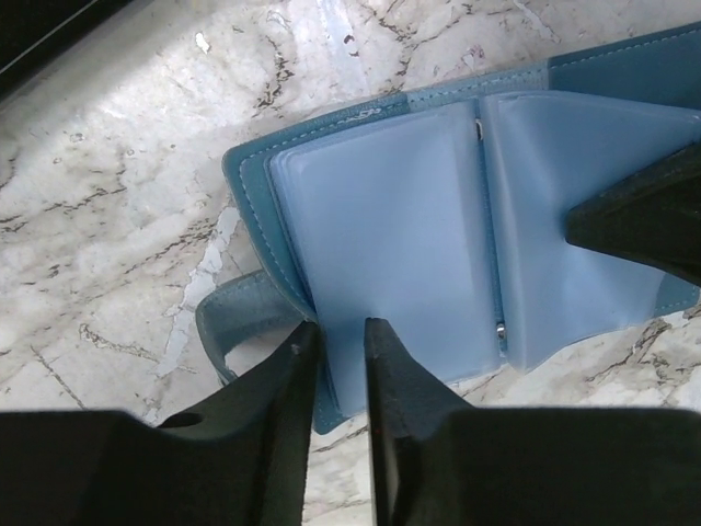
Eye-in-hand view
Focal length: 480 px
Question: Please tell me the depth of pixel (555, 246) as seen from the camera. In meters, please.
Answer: Around 0.153 m.

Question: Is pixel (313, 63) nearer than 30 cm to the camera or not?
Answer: Yes.

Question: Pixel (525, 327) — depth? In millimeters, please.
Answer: Around 159 mm.

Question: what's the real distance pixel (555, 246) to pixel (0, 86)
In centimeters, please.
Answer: Around 15.2 cm.

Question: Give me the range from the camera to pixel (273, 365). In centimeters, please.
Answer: Around 10.3 cm.

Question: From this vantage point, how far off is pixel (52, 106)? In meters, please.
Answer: Around 0.130 m.

